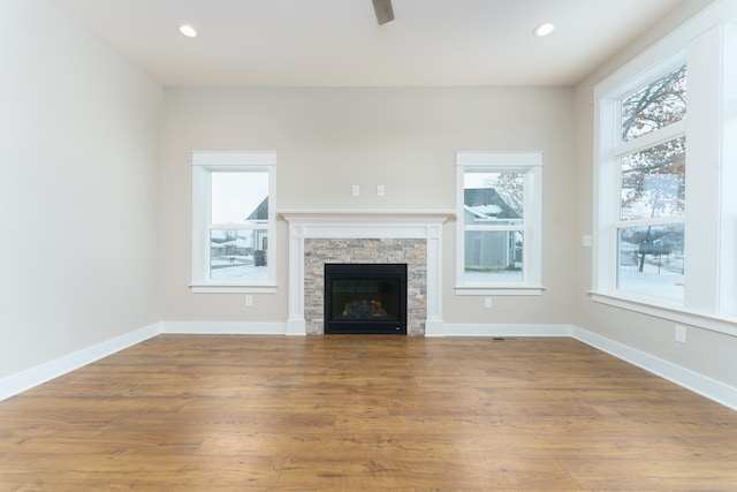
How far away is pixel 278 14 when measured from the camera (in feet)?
8.93

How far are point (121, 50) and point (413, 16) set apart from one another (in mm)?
2803

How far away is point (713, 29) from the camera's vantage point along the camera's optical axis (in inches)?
92.0

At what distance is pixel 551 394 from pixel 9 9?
459cm

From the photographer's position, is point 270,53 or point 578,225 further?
point 578,225

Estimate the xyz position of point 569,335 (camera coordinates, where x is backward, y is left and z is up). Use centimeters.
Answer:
(-393, -235, -105)

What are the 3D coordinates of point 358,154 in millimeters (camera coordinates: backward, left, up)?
(-3971, 116, 1077)

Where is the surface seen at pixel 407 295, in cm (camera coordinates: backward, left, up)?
(-398, -46, -59)

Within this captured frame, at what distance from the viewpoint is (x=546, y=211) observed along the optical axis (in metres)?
3.97

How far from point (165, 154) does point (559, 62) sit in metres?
4.47

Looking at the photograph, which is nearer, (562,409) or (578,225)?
(562,409)

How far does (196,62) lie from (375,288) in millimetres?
3111

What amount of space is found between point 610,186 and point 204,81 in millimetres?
4579

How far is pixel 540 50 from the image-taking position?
10.5 ft

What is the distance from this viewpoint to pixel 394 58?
3.33m

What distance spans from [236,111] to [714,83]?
4335 mm

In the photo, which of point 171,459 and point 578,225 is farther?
point 578,225

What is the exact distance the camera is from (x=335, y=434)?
72.5 inches

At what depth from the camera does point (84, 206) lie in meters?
2.92

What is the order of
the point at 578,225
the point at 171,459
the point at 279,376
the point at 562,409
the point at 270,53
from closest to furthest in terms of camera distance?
the point at 171,459
the point at 562,409
the point at 279,376
the point at 270,53
the point at 578,225

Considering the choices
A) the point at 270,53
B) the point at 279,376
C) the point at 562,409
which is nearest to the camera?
the point at 562,409

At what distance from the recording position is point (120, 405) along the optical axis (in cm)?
219

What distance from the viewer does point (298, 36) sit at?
118 inches
